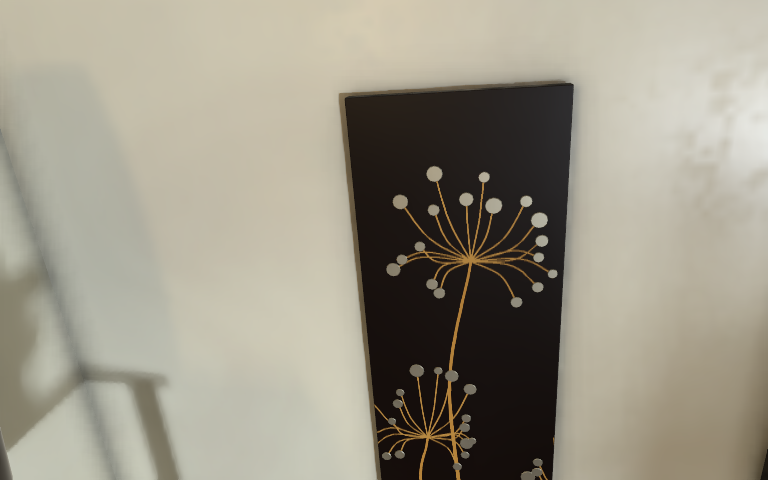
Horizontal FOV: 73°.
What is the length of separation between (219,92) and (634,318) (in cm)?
45.3

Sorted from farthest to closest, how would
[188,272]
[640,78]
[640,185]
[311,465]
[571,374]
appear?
[311,465] > [188,272] > [571,374] > [640,185] > [640,78]

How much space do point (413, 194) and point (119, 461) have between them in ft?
1.838

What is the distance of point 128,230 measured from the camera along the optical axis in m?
0.563

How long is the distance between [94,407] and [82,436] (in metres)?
0.036

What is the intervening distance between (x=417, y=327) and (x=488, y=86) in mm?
242

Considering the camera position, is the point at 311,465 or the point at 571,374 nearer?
the point at 571,374

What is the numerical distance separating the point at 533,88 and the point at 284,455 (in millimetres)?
513

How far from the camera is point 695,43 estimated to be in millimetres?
410

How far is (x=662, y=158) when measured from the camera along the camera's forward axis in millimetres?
444

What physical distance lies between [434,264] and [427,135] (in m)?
0.124

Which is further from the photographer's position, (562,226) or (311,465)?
(311,465)

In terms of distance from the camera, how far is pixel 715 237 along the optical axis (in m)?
0.461

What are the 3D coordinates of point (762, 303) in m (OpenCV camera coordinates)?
(0.347, 0.058, 0.475)

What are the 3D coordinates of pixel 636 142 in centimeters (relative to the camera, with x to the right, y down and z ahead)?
(21.6, -8.4, 44.3)

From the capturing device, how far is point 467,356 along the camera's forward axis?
1.737 ft

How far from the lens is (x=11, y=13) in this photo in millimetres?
497

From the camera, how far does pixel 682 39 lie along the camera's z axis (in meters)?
0.410

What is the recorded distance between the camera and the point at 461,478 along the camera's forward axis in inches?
23.16

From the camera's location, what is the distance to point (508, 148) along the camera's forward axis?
44.8cm

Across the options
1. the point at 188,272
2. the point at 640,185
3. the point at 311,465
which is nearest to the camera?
the point at 640,185

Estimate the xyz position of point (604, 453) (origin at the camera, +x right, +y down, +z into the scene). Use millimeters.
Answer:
(240, 232, 562)

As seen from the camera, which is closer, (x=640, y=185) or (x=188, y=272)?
(x=640, y=185)
